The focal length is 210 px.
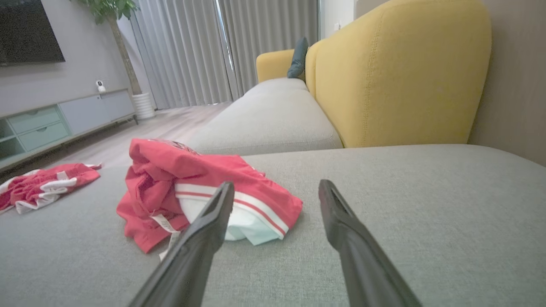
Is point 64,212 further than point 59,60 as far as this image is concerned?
No

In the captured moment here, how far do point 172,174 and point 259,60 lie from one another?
280.0 centimetres

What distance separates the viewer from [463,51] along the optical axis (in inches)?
17.67

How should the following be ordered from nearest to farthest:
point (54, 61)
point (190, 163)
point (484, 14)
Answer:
point (190, 163) < point (484, 14) < point (54, 61)

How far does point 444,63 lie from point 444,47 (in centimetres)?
3.4

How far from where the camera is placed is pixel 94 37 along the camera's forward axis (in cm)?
260.3

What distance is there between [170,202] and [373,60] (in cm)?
52.7

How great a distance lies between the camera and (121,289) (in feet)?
0.68

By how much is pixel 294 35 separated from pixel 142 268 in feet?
12.39

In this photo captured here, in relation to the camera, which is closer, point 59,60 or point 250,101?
point 250,101

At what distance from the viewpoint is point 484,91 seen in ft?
1.63

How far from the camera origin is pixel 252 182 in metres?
0.24

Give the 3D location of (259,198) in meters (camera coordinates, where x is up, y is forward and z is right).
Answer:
(-0.030, 0.232, -0.015)

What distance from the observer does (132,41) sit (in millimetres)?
3310

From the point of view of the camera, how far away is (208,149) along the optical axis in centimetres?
67.0

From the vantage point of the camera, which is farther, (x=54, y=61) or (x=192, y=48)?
(x=192, y=48)

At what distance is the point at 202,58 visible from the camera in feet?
11.38

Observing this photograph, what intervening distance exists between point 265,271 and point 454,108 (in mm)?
600

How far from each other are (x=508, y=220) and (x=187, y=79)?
417.9 centimetres

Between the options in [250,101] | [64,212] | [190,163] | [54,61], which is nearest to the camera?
[190,163]

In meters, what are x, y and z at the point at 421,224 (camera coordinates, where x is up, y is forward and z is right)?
(-0.060, 0.232, 0.165)

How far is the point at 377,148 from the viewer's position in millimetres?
437

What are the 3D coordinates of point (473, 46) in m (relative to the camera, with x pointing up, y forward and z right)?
(0.277, 0.444, 0.446)
